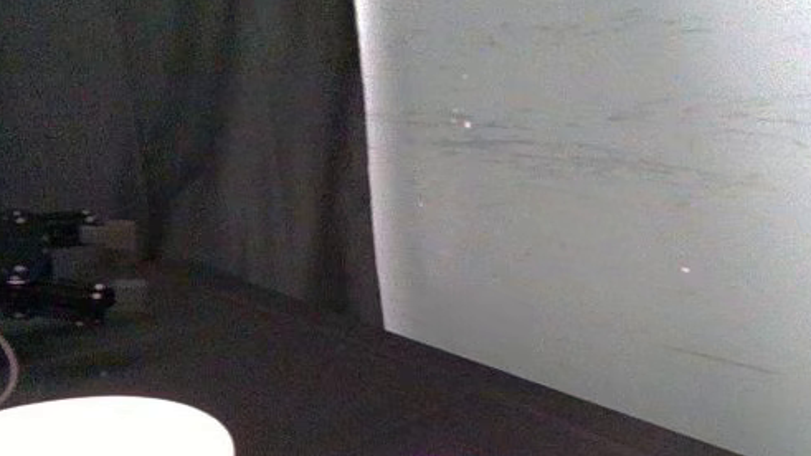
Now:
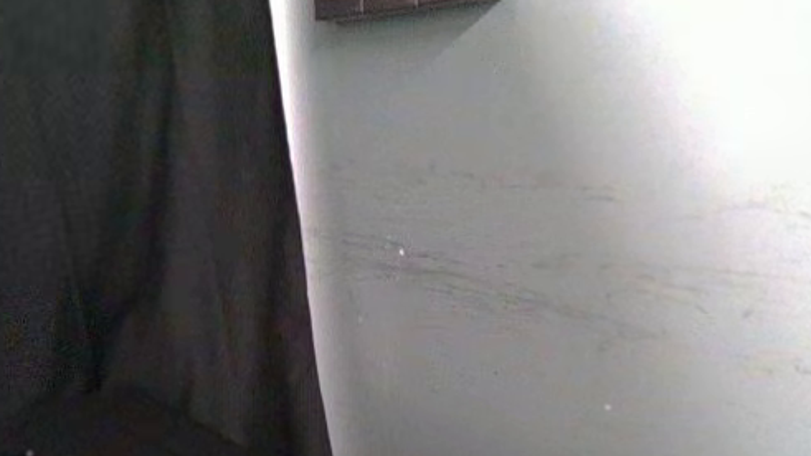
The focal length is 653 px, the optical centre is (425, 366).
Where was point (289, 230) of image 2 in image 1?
[353, 101]
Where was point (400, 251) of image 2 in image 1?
[466, 124]
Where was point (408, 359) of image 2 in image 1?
[470, 242]
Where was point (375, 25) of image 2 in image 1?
out of view
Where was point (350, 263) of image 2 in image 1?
[413, 144]
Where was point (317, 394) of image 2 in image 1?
[374, 277]
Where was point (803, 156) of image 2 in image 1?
out of view
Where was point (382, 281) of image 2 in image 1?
[445, 160]
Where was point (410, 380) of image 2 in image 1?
[470, 266]
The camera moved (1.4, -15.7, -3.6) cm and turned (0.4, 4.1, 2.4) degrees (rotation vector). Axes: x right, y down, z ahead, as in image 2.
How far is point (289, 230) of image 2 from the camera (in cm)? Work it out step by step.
Same point in image 1: (353, 101)
Lens distortion: small
Corrected for the turn = (353, 101) rotated by (-0.4, -4.1, -2.4) degrees = (294, 108)
Shift in y = 108 − 230 = -122 px
Pixels from centre = 108 − 366 = -258 px
Depth = (focal length × move down − pixels from centre × move ahead) / shift = (653 × (-15.7) − (-258) × (-3.6)) / (-122) = (-10252.1 − 928.8) / (-122) = -11180.9 / (-122) = 91.6 cm
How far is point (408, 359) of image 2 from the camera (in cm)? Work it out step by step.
Same point in image 1: (470, 242)
Lens distortion: small
Corrected for the turn = (470, 242) rotated by (-0.4, -4.1, -2.4) degrees = (418, 246)
Shift in y = 246 − 359 = -113 px
Pixels from centre = 246 − 366 = -120 px
Depth = (focal length × move down − pixels from centre × move ahead) / shift = (653 × (-15.7) − (-120) × (-3.6)) / (-113) = (-10252.1 − 432) / (-113) = -10684.1 / (-113) = 94.5 cm
